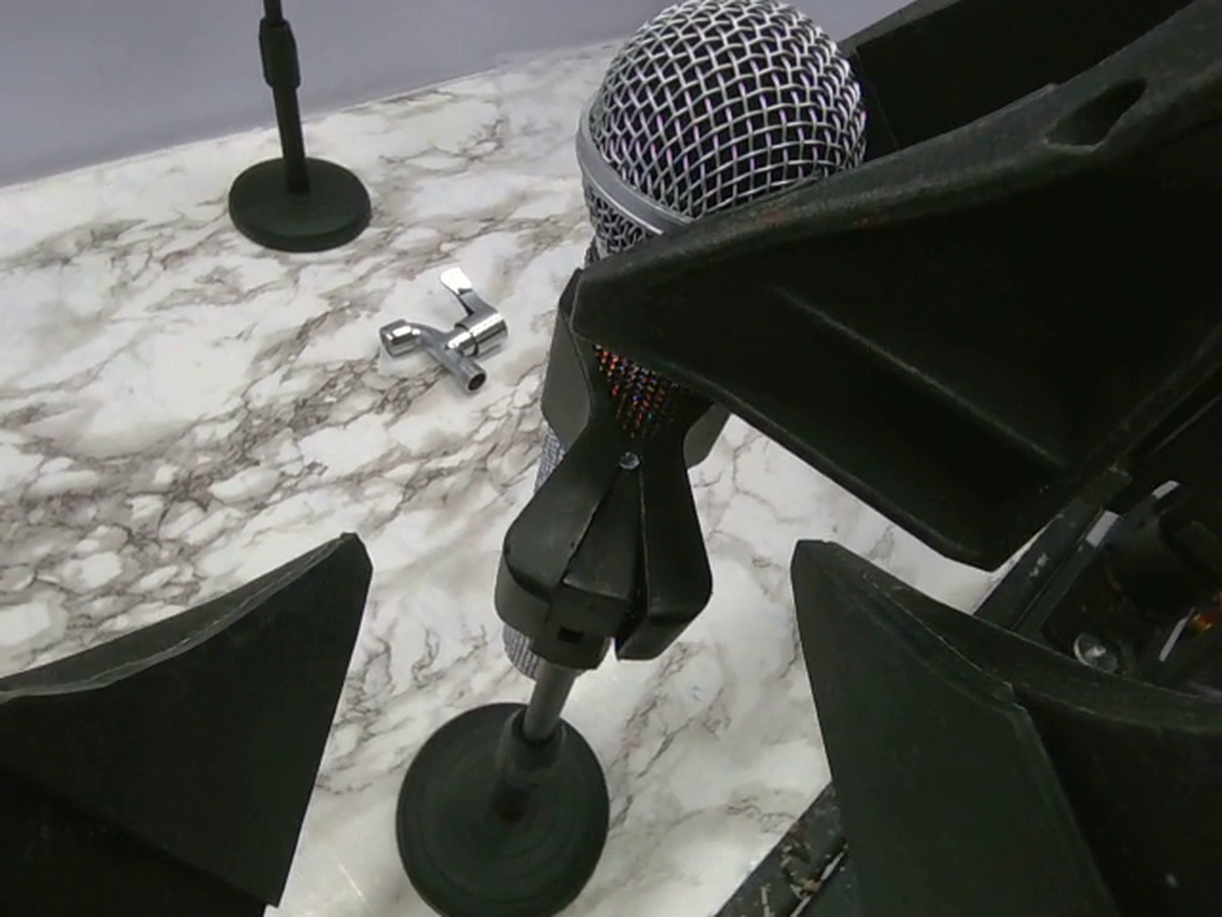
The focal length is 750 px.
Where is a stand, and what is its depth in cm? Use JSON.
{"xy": [503, 820], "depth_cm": 37.8}
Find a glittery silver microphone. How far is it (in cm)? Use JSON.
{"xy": [728, 104], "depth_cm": 11.6}
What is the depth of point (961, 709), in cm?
7.9
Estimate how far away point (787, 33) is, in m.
0.120
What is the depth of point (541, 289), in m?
0.626
